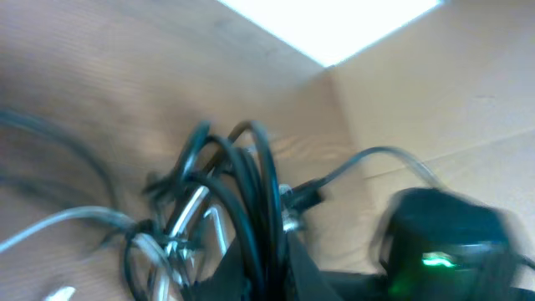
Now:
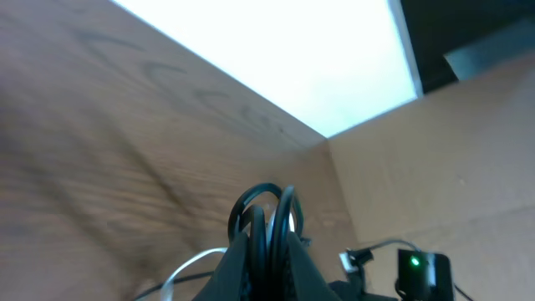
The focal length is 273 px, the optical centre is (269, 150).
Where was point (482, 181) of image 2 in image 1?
[510, 96]
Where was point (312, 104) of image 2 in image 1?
[304, 23]
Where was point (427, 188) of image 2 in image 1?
[443, 111]
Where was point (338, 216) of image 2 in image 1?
[341, 150]
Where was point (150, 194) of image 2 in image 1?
[75, 118]
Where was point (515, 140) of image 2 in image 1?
out of view
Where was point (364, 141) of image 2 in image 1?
[369, 66]
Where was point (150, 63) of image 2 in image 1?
out of view
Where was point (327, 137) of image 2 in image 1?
[326, 67]
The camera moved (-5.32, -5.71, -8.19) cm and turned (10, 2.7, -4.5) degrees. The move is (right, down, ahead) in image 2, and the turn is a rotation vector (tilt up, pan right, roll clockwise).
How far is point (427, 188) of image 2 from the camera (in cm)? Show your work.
Match in image 1: (443, 111)
Lens distortion: small
Without the rotation = (443, 111) rotated by (-10, -2.7, 4.5) degrees = (425, 172)
Disparity in y = 172 - 188 = -16 px
Pixels from centre = 172 - 150 = 22 px
Depth = (focal length · move down - pixels from centre · move ahead) / disparity = (273 · (-5.71) - 22 · (-8.19)) / (-16) = (-1558.83 - (-180.18)) / (-16) = -1378.65 / (-16) = 86.2 cm
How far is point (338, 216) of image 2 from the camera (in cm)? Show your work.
Match in image 1: (341, 150)
Lens distortion: small
Without the rotation = (341, 150) rotated by (-10, -2.7, 4.5) degrees = (326, 203)
Disparity in y = 203 - 216 = -13 px
Pixels from centre = 203 - 150 = 53 px
Depth = (focal length · move down - pixels from centre · move ahead) / disparity = (273 · (-5.71) - 53 · (-8.19)) / (-13) = (-1558.83 - (-434.07)) / (-13) = -1124.76 / (-13) = 86.5 cm
